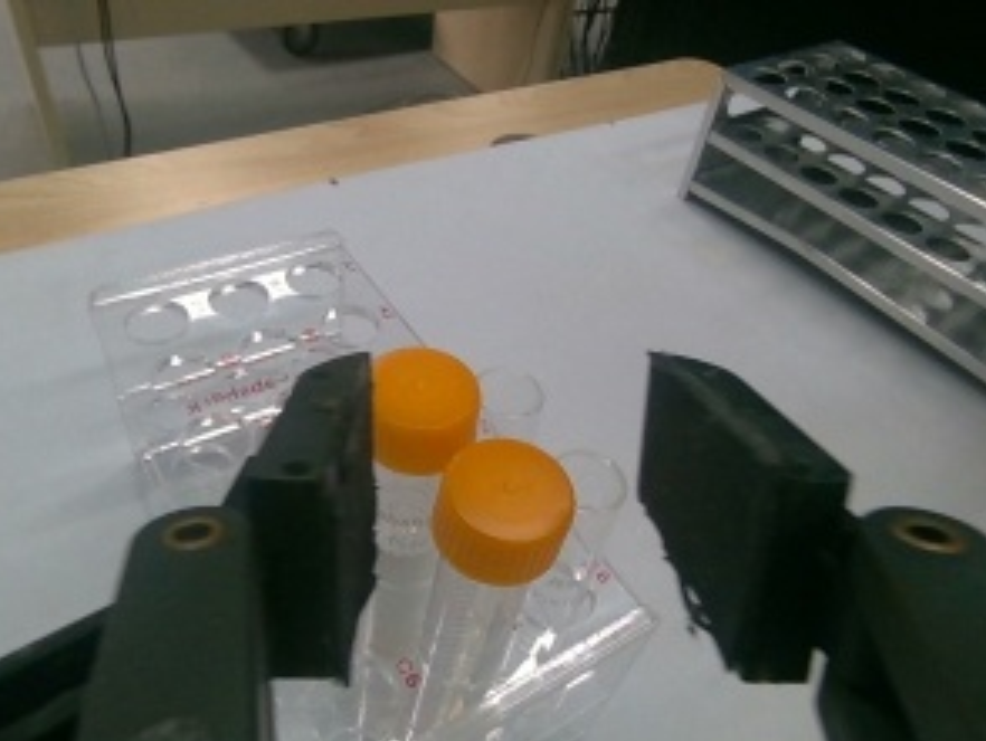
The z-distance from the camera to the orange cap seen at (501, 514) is 10.7 centimetres.
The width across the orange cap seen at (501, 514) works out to 1.9 centimetres.
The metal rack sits 33.1 centimetres from the camera.
